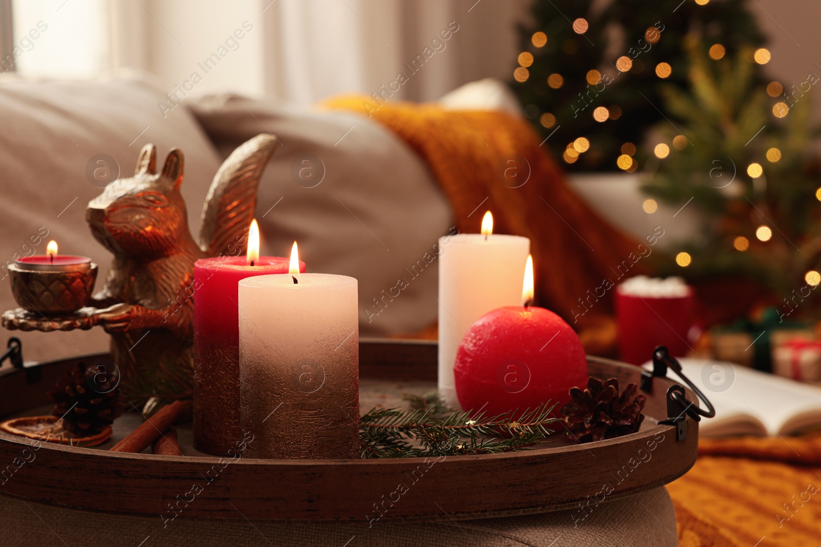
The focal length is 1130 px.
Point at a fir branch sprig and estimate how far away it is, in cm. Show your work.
Position in the image: (448, 430)
Endpoints: (359, 433), (560, 420)
Size in the image = √((560 − 359)² + (433 − 420)²) = 201 px
Real size ≈ 12.4 cm
Distance from the camera = focal length × real size / size in the image = 1130 × 12.4 / 201 = 69.7 cm
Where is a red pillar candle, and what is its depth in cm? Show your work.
Position in the image: (221, 342)
Endpoints: (207, 452), (254, 221)
Size in the image = √((254 − 207)² + (452 − 221)²) = 236 px
Real size ≈ 14.8 cm
Distance from the camera = focal length × real size / size in the image = 1130 × 14.8 / 236 = 70.9 cm
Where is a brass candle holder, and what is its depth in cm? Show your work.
Position in the image: (53, 286)
Endpoints: (12, 287), (94, 286)
Size in the image = √((94 − 12)² + (287 − 286)²) = 82 px
Real size ≈ 5.2 cm
Distance from the camera = focal length × real size / size in the image = 1130 × 5.2 / 82 = 71.7 cm
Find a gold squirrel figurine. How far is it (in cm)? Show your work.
Position in the image: (167, 260)
Endpoints: (125, 393), (246, 142)
Size in the image = √((246 − 125)² + (393 − 142)²) = 279 px
Real size ≈ 19.0 cm
Distance from the camera = focal length × real size / size in the image = 1130 × 19.0 / 279 = 77.0 cm
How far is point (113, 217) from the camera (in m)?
0.734
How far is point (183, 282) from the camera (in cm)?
76.8
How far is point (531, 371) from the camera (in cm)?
73.2
